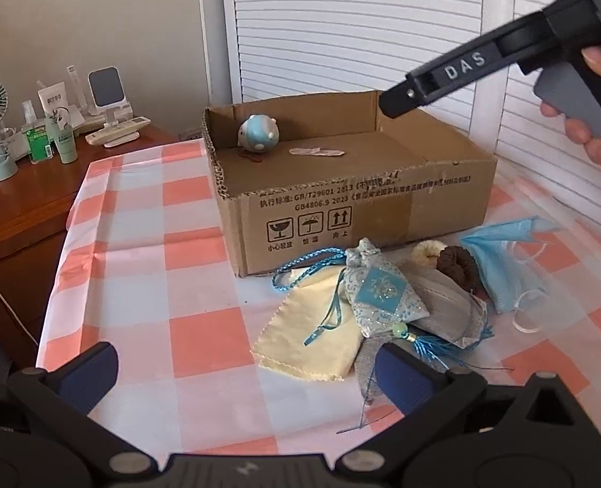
- depth of the slatted white doors at pixel (358, 2): 65.4 centimeters.
- camera distance difference the table at pixel (145, 278) vs the grey pouch at pixel (445, 308): 5.6 centimeters.
- distance the dark brown scrunchie at pixel (459, 268) to the slatted white doors at pixel (358, 2): 59.1 centimeters.
- d(the blue face mask at pixel (504, 265), the pale yellow cloth at pixel (312, 347)): 18.1 centimeters.
